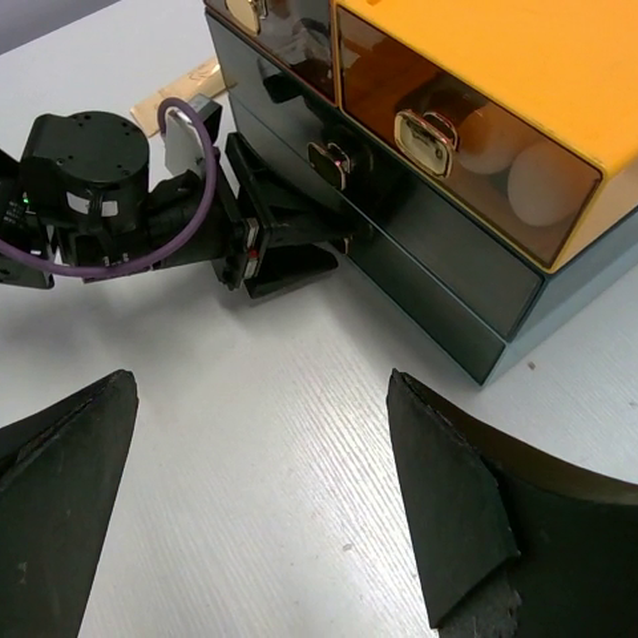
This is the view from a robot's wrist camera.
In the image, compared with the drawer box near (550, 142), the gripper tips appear lower.
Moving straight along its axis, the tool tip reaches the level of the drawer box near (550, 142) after 10 centimetres.
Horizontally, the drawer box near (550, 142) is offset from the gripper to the right.
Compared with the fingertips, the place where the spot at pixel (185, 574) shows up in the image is lower.
